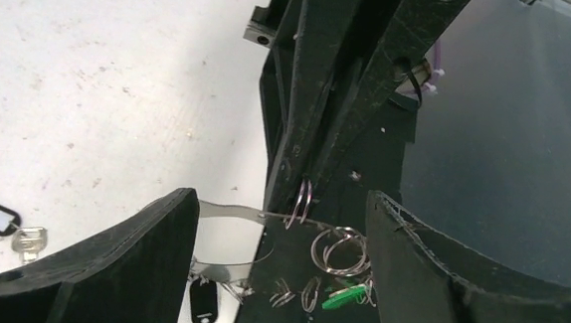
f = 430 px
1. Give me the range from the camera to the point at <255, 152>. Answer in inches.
Around 17.4 in.
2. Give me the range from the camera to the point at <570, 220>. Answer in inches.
Around 20.0 in.
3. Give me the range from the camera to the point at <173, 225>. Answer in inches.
Around 4.8 in.
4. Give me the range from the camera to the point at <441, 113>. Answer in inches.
Around 20.8 in.
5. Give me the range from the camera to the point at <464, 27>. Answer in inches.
Around 24.2 in.
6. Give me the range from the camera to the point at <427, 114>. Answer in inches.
Around 20.6 in.
